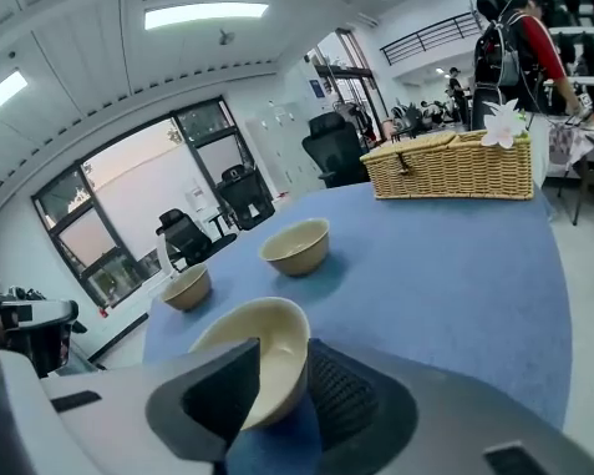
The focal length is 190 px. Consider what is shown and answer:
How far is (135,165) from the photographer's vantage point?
7.564ft

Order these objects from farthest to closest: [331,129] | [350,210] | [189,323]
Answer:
[331,129] > [350,210] > [189,323]

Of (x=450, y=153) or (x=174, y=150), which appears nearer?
(x=450, y=153)

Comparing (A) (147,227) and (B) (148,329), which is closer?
(B) (148,329)

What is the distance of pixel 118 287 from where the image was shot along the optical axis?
2245 millimetres

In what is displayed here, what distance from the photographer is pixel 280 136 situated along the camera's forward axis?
291.5cm

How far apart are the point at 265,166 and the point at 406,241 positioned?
3.321 meters

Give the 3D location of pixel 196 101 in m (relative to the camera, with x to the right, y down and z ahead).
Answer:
(-1.727, -2.432, 2.686)

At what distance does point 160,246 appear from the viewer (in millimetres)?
1574

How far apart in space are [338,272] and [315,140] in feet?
5.329

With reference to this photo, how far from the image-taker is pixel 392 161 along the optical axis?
1.124 feet

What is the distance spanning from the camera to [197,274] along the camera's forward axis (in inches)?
14.84

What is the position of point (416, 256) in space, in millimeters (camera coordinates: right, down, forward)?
(153, 22, 220)

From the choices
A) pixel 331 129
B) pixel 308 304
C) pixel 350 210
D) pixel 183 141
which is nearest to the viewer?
pixel 308 304

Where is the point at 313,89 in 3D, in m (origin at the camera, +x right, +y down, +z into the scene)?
(0.410, -3.426, 3.776)

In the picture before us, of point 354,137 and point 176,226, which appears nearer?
point 354,137

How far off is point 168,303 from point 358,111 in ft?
16.067

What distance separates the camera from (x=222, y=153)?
123.43 inches

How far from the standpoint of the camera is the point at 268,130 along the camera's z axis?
278.0cm

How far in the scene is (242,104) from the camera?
9.806 feet

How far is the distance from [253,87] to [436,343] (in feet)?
13.923

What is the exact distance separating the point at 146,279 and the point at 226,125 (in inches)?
121.16

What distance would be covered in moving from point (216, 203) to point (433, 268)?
11.065 feet
